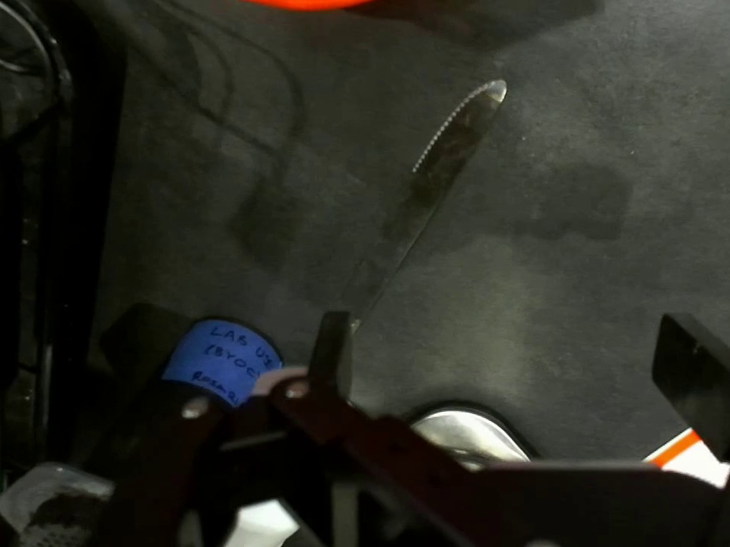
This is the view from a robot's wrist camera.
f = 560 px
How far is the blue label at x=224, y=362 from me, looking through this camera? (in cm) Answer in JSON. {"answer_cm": 29.1}
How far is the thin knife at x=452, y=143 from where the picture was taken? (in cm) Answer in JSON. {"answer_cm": 22.9}
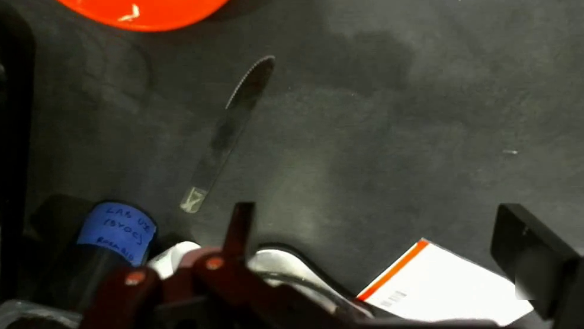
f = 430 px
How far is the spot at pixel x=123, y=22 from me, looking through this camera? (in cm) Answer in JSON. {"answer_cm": 22.7}
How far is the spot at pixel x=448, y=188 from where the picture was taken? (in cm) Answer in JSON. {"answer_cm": 32.9}
